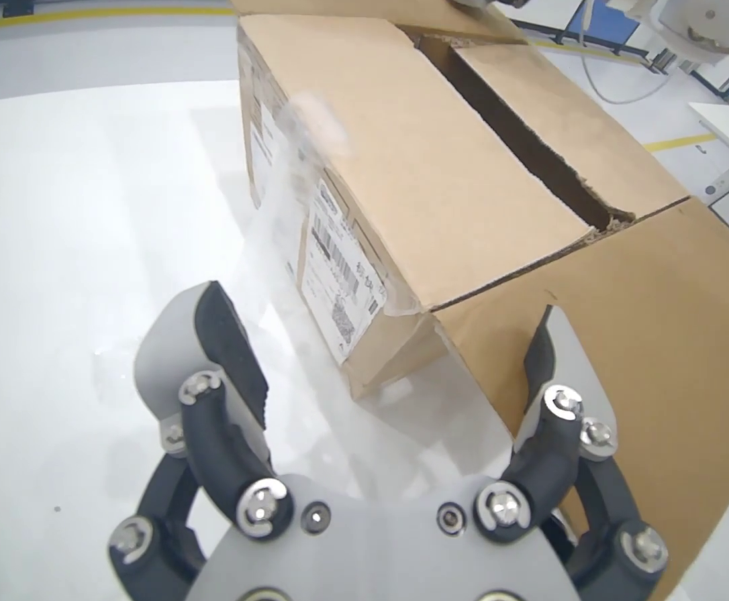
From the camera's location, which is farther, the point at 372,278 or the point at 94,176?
the point at 94,176

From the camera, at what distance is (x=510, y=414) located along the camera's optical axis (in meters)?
0.11

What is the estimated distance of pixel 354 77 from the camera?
0.19 meters

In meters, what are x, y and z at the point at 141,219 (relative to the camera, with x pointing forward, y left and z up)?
(0.296, 0.205, 0.074)

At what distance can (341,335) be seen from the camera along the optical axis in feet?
0.73

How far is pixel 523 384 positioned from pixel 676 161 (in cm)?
348.5

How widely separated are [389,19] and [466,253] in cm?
23.2

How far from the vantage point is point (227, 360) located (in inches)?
3.68

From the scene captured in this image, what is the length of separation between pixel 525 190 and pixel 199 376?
17.5 centimetres

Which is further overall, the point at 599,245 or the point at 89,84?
the point at 89,84

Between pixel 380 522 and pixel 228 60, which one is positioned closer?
pixel 380 522

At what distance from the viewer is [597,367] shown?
0.13 metres

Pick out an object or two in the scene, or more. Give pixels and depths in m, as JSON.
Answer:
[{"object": "box", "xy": [376, 144], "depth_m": 0.163}, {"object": "shipping label", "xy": [339, 280], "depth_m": 0.191}]

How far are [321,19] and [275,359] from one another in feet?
0.83

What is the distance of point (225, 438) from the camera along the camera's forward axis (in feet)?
0.24

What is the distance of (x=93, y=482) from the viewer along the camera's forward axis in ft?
0.66

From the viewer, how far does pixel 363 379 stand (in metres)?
0.22

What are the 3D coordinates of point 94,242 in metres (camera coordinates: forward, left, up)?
(0.276, 0.230, 0.049)
